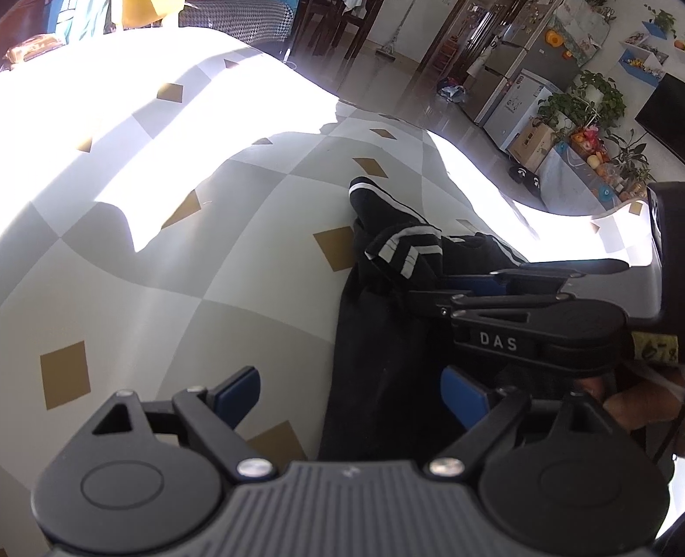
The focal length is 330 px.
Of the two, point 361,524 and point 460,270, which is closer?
point 361,524

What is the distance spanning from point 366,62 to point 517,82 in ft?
5.381

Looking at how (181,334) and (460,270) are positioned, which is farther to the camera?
(460,270)

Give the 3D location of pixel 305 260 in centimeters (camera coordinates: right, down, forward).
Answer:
(-3.0, -1.4, 25.9)

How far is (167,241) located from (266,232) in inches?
3.61

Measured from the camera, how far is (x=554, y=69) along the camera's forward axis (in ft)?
6.370

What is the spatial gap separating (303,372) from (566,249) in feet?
2.549

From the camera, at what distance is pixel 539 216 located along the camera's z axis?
788 millimetres

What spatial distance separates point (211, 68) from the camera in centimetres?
45.5

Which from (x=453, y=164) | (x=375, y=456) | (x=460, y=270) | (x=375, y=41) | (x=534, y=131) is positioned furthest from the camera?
(x=375, y=41)

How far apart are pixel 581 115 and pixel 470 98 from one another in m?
1.411

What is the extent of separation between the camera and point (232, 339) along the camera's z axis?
200mm

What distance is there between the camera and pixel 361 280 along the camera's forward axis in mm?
251

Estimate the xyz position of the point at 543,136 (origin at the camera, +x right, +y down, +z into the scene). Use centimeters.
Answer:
(136.4, -100.0, 177.3)

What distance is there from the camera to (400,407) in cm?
20.0

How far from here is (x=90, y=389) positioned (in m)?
0.165

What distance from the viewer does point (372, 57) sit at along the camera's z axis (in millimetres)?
3316

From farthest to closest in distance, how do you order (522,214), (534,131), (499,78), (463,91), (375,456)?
(463,91) > (499,78) > (534,131) > (522,214) > (375,456)

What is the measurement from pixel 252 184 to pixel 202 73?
1.027ft

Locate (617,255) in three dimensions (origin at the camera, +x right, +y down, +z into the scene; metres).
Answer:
(0.765, -0.079, 0.667)

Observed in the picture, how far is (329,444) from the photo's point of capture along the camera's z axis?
0.575ft

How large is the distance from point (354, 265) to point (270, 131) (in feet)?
0.988

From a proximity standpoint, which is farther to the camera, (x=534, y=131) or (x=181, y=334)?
(x=534, y=131)
